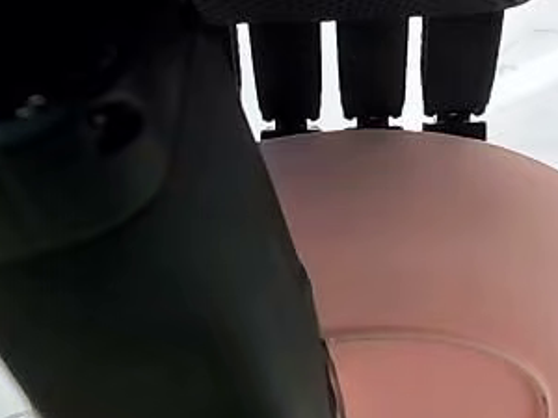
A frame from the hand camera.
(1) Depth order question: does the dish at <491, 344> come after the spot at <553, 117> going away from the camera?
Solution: No.
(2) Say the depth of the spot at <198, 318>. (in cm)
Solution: 5.9
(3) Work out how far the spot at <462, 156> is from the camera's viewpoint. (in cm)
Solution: 9.8
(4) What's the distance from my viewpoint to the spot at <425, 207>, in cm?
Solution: 9.6
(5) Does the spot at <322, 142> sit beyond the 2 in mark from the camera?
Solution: Yes.
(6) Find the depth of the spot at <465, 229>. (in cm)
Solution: 9.5
